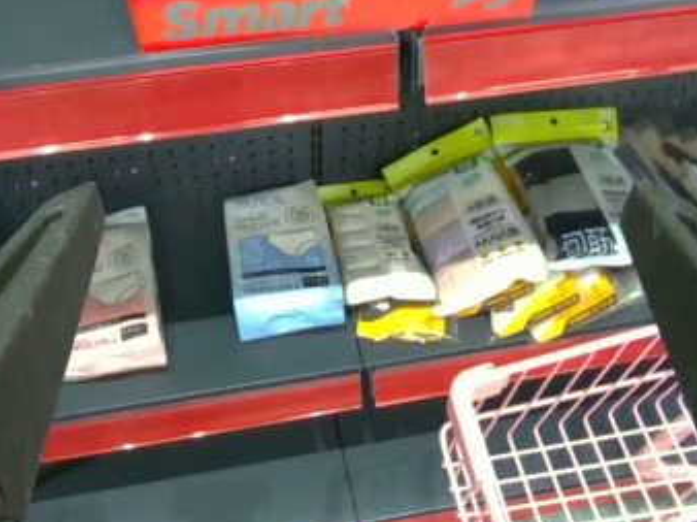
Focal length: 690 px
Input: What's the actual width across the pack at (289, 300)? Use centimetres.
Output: 11.3
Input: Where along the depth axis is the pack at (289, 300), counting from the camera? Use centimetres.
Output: 72.4
